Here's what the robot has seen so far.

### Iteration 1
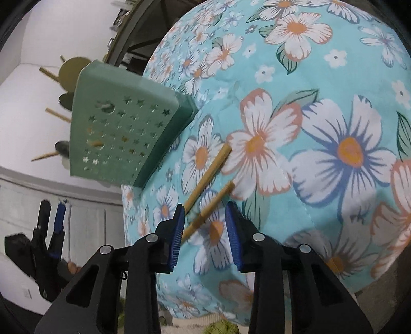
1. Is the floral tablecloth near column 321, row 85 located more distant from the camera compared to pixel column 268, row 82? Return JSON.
{"result": false}
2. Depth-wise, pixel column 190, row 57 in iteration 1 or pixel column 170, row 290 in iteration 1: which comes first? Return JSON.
{"result": "pixel column 170, row 290 in iteration 1"}
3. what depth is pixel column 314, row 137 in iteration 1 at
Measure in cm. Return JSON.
{"result_cm": 7.2}

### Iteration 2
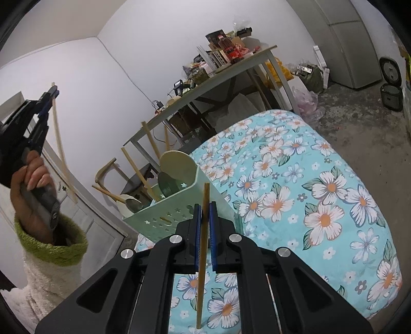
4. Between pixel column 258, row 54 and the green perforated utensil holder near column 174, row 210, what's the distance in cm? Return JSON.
{"result_cm": 77.7}
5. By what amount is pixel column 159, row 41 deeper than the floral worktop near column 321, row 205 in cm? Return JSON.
{"result_cm": 141.7}
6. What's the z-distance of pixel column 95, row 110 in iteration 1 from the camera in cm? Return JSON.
{"result_cm": 13.7}
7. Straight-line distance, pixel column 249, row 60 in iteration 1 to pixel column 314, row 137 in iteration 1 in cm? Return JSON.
{"result_cm": 10.0}
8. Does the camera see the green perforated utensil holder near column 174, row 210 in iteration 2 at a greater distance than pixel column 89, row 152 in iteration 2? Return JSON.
{"result": false}
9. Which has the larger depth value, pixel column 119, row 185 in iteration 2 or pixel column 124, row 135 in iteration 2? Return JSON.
{"result": "pixel column 124, row 135 in iteration 2"}
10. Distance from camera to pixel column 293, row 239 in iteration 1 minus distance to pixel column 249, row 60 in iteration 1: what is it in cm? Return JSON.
{"result_cm": -4.5}
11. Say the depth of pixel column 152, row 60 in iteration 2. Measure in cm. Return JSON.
{"result_cm": 182.7}
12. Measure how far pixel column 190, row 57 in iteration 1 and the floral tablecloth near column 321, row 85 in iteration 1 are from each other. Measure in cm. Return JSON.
{"result_cm": 22.5}
